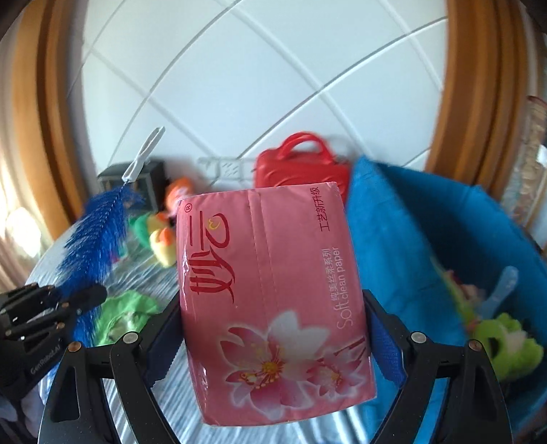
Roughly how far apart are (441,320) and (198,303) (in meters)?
0.207

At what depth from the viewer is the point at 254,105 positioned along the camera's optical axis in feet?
2.149

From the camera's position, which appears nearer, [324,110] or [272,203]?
[272,203]

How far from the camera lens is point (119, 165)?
730 mm

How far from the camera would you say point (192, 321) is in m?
0.083

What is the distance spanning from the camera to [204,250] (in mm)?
93

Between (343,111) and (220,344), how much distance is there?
2.473ft

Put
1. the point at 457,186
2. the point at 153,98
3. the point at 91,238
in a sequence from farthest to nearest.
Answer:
the point at 153,98, the point at 457,186, the point at 91,238

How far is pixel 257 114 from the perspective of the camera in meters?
0.672

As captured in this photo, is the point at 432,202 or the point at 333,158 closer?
the point at 432,202

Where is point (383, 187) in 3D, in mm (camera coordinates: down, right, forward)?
(-58, 182, 336)

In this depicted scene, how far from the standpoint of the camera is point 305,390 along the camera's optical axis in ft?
0.243

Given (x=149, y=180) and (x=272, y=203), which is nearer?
(x=272, y=203)

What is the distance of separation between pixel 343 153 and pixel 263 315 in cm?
75.7

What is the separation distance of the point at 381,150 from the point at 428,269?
65.9 centimetres

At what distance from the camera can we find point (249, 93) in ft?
2.072

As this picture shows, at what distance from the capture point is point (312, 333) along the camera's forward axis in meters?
0.083

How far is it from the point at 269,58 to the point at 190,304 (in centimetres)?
72.6

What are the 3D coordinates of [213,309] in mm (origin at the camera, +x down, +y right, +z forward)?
(36, -25, 85)

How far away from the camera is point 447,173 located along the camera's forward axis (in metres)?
0.626

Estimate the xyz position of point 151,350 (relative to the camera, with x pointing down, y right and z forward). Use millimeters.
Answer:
(46, -44, 62)

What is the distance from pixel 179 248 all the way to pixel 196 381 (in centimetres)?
6.2

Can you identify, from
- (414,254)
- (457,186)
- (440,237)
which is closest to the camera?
(414,254)
